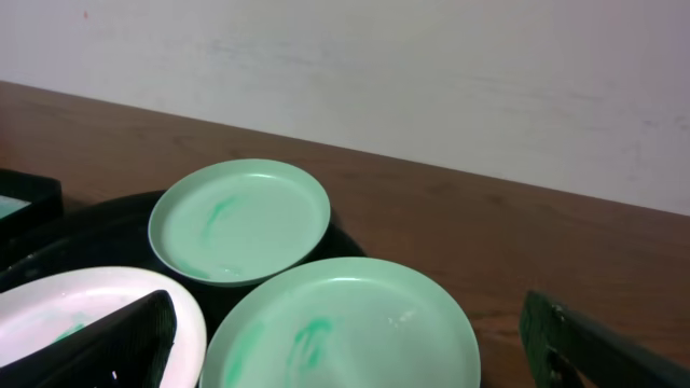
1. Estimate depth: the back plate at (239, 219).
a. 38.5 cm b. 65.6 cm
a.
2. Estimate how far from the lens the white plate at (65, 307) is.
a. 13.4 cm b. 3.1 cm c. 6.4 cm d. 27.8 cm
d.
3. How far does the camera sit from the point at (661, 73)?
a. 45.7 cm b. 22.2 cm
a.
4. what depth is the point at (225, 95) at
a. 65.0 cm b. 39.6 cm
a.
